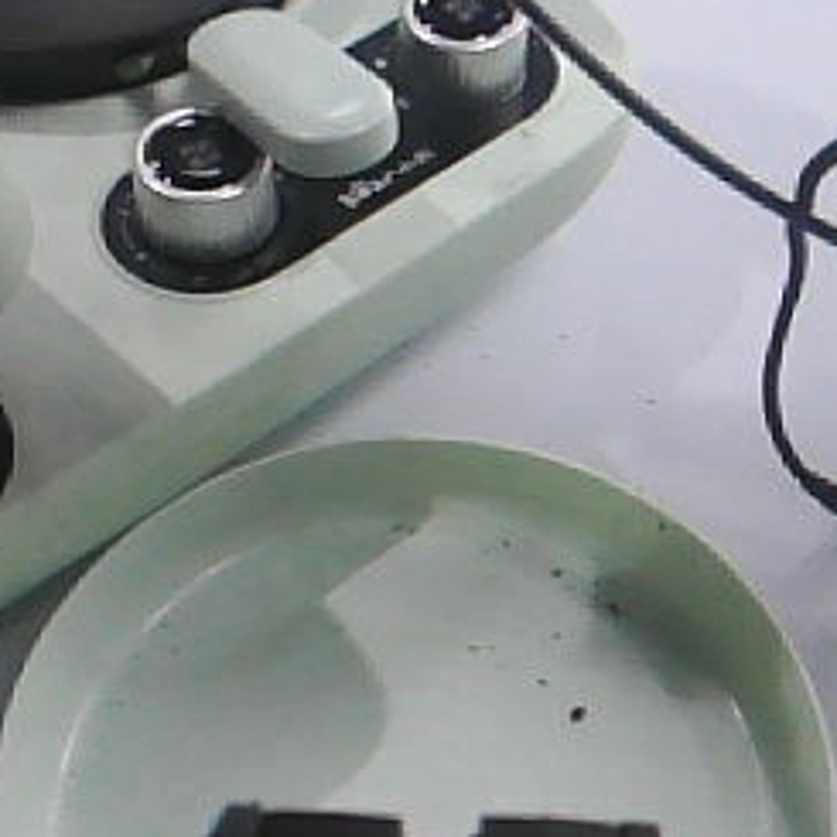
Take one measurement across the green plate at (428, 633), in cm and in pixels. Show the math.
True size ≈ 18.2 cm
Opposite edges: (9, 718), (826, 737)
Size in the image = √((826 − 9)² + (737 − 718)²) = 817 px
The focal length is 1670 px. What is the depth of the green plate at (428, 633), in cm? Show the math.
Depth = focal length × true size / size in the image = 1670 × 18.2 / 817 = 37.2 cm
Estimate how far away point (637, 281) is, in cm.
48.1
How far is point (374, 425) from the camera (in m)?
0.446
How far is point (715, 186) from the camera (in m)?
0.504
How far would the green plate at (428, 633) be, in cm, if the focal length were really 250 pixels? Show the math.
Depth = focal length × true size / size in the image = 250 × 18.2 / 817 = 5.6 cm
